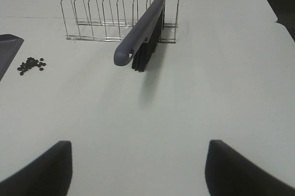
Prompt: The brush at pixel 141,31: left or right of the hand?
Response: Right.

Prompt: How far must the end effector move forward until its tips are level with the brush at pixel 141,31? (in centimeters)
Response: About 37.8 centimeters.

